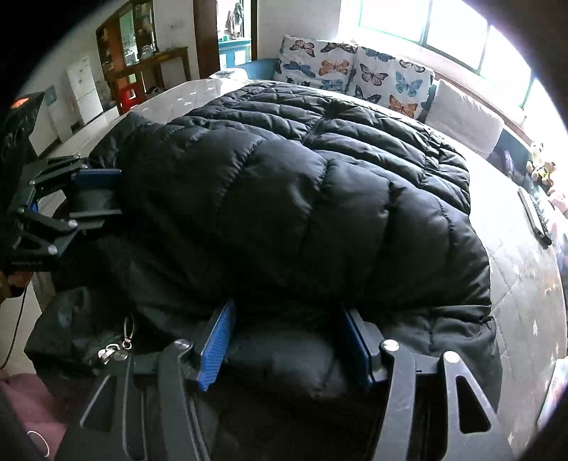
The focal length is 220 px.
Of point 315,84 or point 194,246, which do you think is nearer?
point 194,246

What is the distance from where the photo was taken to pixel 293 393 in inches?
3.17

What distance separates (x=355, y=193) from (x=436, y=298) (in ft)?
0.248

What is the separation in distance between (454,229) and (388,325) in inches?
2.65

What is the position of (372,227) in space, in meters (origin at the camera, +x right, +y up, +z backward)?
(0.043, 0.009, -0.101)

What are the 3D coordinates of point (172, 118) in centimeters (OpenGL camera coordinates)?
(-21.2, 24.3, -32.5)

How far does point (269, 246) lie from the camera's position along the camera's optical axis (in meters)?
0.112

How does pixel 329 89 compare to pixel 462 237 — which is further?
pixel 329 89

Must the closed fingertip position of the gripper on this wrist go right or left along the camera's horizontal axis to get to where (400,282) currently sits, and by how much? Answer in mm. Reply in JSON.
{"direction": "right", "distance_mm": 59}

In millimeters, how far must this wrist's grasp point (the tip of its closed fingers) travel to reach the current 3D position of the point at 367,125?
242

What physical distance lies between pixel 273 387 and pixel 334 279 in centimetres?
6.2

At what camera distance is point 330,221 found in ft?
0.349

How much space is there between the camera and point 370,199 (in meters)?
0.104

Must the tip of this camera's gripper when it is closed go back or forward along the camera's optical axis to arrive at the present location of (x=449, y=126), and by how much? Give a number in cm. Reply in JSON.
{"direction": "forward", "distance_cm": 90.3}

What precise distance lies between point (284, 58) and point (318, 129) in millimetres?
1721

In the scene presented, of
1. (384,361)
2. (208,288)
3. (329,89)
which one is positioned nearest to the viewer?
(384,361)

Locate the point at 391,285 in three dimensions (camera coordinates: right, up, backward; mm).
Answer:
(56, -21, -103)

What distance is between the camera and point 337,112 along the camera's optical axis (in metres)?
0.255

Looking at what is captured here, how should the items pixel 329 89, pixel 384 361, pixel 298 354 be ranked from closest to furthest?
pixel 384 361 < pixel 298 354 < pixel 329 89

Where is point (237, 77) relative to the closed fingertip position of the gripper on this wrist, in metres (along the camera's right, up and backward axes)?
(-0.311, 1.155, -0.980)

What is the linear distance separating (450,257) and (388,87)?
1644 millimetres

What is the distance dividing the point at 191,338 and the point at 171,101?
561mm

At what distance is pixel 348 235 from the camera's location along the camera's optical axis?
105mm

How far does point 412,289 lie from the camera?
3.93 inches

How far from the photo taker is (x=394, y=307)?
107mm

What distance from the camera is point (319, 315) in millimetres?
113

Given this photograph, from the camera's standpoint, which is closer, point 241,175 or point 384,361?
point 384,361
